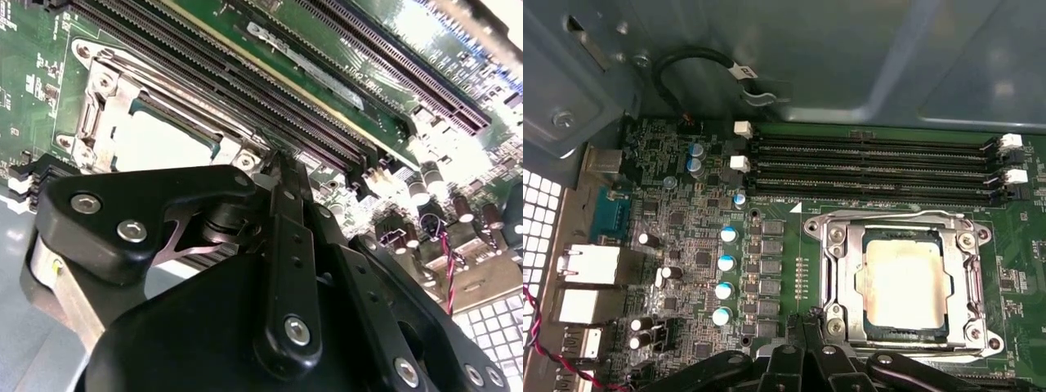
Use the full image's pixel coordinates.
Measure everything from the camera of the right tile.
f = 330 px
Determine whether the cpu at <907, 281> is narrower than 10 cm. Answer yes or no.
Yes
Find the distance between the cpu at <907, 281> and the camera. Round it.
It's about 0.16 m away.
